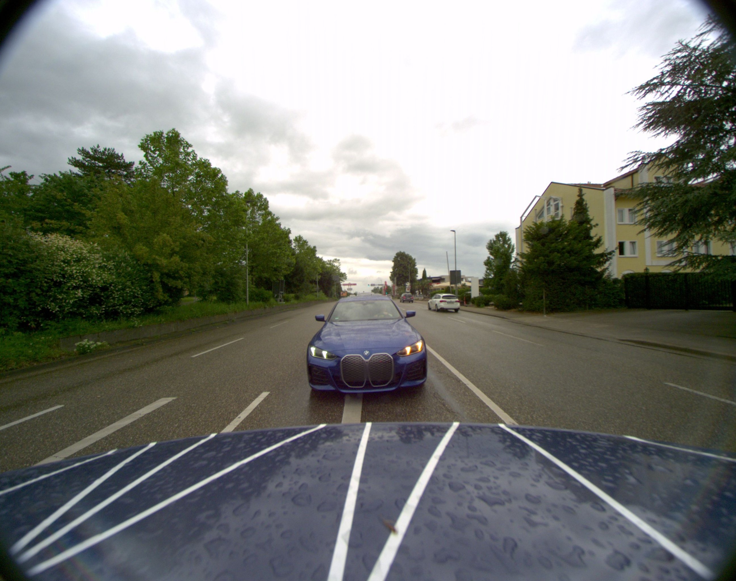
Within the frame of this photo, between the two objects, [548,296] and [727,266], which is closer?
[727,266]

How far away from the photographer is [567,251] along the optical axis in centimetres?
1493

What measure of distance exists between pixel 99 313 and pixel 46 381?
3990 millimetres

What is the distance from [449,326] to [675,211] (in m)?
8.55

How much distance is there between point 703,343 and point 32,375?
18.1m

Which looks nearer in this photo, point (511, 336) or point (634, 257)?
point (511, 336)

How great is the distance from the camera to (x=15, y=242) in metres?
6.81

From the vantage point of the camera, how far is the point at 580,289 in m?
15.2

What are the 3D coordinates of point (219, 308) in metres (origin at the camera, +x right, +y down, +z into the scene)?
(-9.41, 0.93, 16.16)

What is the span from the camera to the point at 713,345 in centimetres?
725

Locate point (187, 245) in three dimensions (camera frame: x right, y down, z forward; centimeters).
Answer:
(-889, -234, 1266)

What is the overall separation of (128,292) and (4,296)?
300 cm

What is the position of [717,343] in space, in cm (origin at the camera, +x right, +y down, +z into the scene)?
(999, 143, 741)

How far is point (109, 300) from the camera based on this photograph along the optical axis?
9298mm

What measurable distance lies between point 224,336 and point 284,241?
15.9 meters

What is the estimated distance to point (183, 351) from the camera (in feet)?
27.8

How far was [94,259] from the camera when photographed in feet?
29.4

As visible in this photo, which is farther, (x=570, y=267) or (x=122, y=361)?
(x=570, y=267)

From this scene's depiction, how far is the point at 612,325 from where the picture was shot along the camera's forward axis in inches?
445

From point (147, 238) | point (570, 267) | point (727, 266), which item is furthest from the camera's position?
point (570, 267)

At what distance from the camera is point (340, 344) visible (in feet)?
12.7

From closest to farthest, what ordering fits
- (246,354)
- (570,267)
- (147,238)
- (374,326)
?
(374,326)
(246,354)
(147,238)
(570,267)

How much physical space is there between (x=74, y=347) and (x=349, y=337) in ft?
30.1
